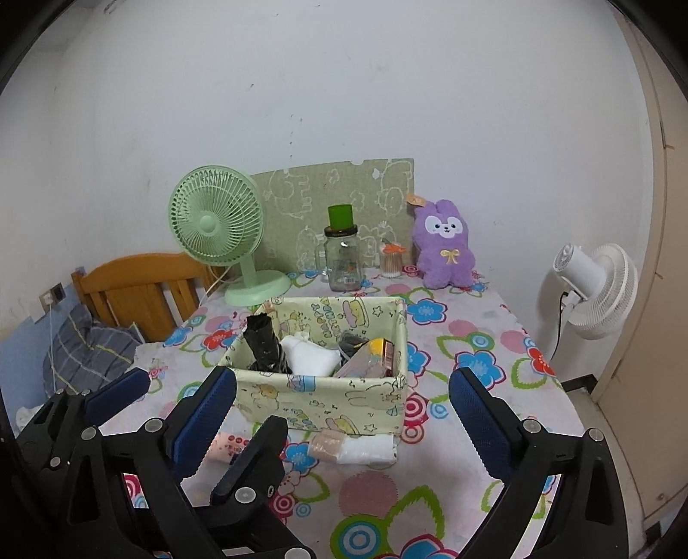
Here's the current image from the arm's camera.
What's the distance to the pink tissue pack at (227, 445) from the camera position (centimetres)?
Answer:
Approx. 25.6 centimeters
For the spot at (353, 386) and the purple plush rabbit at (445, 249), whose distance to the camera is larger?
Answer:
The purple plush rabbit at (445, 249)
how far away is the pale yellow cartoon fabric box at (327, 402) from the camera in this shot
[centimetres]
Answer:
Approx. 24.5 centimeters
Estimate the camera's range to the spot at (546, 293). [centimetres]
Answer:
Approx. 69.5 centimeters
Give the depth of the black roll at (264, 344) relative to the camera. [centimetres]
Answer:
Approx. 25.5 centimeters
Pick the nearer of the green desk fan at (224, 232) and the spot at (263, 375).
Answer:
The spot at (263, 375)
